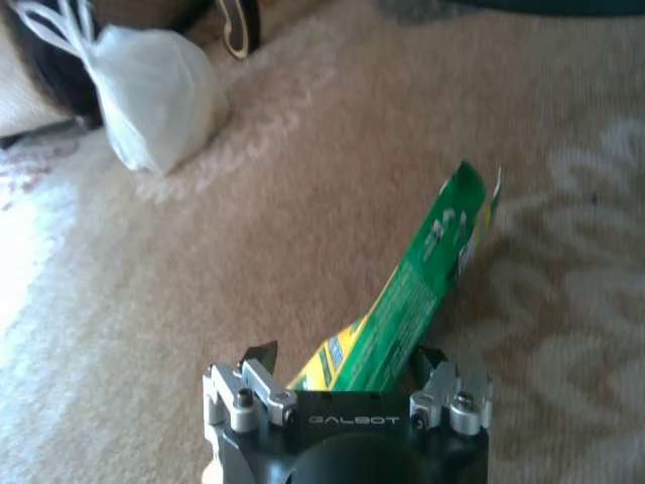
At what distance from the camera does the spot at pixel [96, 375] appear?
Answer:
About 34.9 centimetres
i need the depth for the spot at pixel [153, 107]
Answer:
About 50.5 centimetres
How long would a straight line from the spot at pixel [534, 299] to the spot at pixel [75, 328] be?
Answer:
About 50.2 centimetres
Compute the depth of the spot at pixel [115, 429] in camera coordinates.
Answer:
About 29.8 centimetres
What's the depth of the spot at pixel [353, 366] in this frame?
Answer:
About 17.5 centimetres
